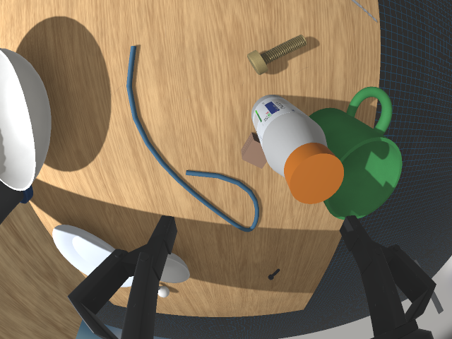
Input: In this picture, the bolt at pixel column 272, row 275 is left of the gripper or right? Answer in a sentence.
Output: The bolt at pixel column 272, row 275 lies to the gripper's right.
Input: Distance the end effector must still advance to come level with the bolt at pixel column 275, row 54? I need it in metres. Answer in a sentence.
Output: The forward offset of the bolt at pixel column 275, row 54 from the gripper's fingertips along the gripper's pointing direction is 0.104m.
Input: Give me the range from the camera to the cube. I need it in metres. Tell me briefly.
Output: The depth of the cube is 0.198m.
Input: Gripper-to-bowl at pixel column 174, row 270 alignment offset, please. I need it in metres. Answer in a sentence.
Output: Getting the TCP in line with the bowl at pixel column 174, row 270 takes 0.121m to the left and 0.240m down.
Input: How far is the bottle beyond where the jaws currently end, along the gripper axis? I need it in metres. Answer in a sentence.
Output: The axial distance from the jaws to the bottle is 0.007m.
Input: Give me the in-plane correction for aiming the gripper at the mug. I need it in metres. Answer in a sentence.
Output: For a straight-on approach to the mug, shift the end effector 0.129m to the right and 0.000m up.
